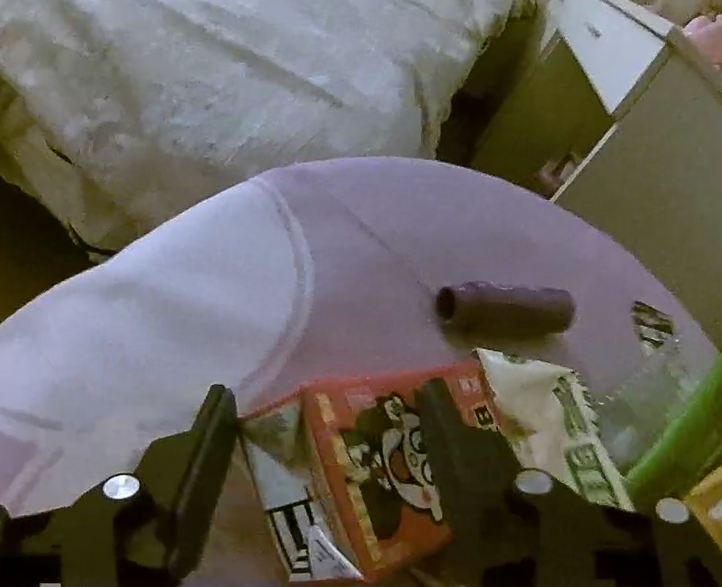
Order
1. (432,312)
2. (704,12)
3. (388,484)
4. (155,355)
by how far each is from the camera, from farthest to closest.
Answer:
(704,12) > (432,312) > (155,355) > (388,484)

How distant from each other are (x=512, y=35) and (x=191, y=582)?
1.885 meters

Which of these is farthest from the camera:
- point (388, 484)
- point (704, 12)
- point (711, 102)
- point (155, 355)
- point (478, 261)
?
point (704, 12)

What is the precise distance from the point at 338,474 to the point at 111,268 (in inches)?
4.11

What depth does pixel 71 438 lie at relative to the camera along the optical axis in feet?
0.375

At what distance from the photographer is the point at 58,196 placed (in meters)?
0.395

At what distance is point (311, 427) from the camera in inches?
4.49

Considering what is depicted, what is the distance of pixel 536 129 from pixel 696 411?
132.2 centimetres

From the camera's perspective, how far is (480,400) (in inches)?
5.74

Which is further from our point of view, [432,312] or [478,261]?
[478,261]

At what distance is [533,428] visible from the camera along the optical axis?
0.477 ft

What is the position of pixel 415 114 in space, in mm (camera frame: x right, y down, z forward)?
(68, -214, 549)

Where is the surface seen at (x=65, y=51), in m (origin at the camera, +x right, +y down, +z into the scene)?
(-0.262, -0.216, 0.333)

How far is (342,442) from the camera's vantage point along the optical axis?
0.114 meters

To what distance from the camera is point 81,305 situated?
13.8 cm

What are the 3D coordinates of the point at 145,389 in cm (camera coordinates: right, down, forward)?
(-6.5, 3.0, 13.5)

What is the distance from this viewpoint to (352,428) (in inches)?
4.60

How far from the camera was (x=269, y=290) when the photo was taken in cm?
17.9

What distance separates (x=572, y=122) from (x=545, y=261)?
1.036 meters

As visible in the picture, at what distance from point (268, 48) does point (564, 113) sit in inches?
40.23

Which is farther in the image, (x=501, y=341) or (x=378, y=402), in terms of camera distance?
(x=501, y=341)

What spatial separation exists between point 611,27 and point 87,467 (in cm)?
105.3

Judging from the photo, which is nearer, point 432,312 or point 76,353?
point 76,353
